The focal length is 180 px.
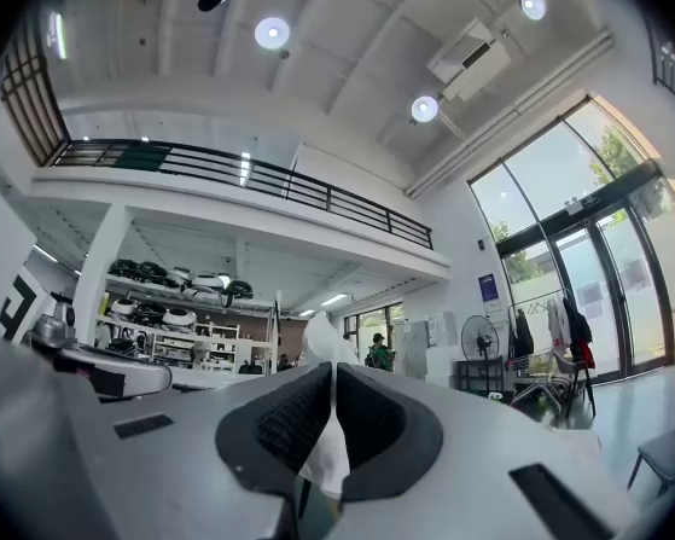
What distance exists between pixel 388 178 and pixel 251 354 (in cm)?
703.5

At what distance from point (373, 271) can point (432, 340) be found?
182.8cm

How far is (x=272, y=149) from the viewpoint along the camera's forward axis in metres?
3.76

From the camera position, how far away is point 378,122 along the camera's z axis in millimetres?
3617

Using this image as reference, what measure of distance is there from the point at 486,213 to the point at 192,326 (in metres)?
5.06

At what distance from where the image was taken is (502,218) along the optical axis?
2729 mm

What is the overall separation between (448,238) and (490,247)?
0.96 metres

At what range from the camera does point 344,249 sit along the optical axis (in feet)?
7.92

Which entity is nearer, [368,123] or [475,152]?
[475,152]

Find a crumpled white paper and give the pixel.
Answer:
(326, 446)

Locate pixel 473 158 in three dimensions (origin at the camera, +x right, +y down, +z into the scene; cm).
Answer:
(299.1, -247.8, 314.2)

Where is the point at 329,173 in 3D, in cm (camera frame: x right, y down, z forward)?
(-16.5, -188.9, 335.6)

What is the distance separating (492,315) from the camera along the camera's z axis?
254.3 cm

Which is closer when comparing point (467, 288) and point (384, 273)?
point (467, 288)

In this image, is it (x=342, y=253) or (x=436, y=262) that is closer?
(x=342, y=253)

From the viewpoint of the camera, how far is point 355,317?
632.6 centimetres

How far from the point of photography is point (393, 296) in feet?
15.60

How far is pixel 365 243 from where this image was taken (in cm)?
262.3
